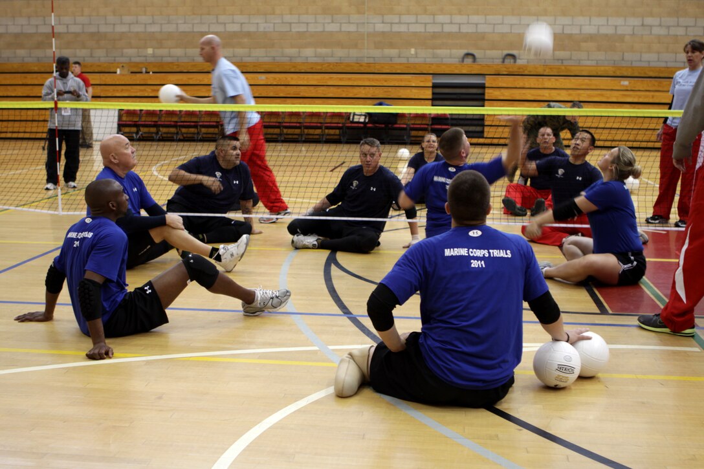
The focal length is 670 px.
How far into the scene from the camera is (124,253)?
185 inches

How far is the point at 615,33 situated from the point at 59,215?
16.2 metres

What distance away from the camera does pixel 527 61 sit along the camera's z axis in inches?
780

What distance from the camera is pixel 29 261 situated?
718 cm

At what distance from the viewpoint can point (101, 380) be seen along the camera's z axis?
429 cm

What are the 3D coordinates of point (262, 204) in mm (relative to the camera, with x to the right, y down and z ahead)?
(-1405, -477, 10484)

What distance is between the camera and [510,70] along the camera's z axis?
19.3 m

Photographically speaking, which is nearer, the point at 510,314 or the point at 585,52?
the point at 510,314

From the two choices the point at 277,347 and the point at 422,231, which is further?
the point at 422,231

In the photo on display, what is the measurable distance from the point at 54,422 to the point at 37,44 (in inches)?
796

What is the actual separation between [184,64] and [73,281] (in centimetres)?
1672

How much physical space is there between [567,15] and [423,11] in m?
4.14

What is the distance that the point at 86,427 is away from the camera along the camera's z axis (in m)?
3.68

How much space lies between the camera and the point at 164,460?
3.34 meters

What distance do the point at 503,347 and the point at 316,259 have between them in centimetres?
402

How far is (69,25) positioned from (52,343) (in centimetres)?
1854

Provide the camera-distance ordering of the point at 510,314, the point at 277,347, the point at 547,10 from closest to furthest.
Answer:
the point at 510,314
the point at 277,347
the point at 547,10

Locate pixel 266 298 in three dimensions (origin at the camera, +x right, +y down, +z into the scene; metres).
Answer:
(-0.70, 0.53, 5.49)

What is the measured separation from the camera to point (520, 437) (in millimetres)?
3578

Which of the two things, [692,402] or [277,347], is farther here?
[277,347]

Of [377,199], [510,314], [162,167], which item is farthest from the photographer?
[162,167]

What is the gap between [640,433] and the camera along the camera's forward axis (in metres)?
3.65

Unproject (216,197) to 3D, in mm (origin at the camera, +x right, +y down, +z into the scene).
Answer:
(-1631, -444, 8047)
